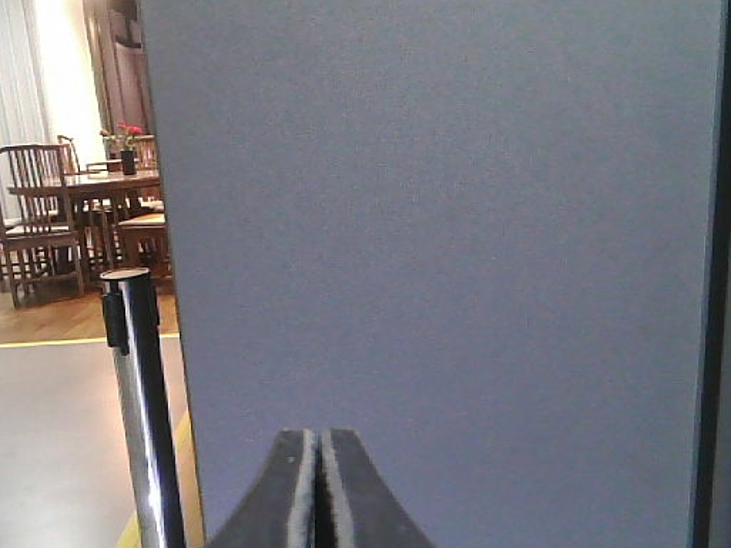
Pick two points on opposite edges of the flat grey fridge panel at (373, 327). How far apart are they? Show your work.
Physical span ~ 36.0 cm
Edge pixels: (183, 327), (701, 327)
Span in pixels = 701 - 183 = 518 px
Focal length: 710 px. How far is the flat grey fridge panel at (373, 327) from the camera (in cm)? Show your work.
Distance from the camera = focal length * physical span / span in pixels = 710 * 36.0 / 518 = 49.3 cm
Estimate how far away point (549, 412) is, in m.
0.518
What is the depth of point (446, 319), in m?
0.500
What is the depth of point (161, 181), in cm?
47.8
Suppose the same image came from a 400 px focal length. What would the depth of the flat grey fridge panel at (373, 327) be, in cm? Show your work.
Distance from the camera = focal length * physical span / span in pixels = 400 * 36.0 / 518 = 27.8 cm
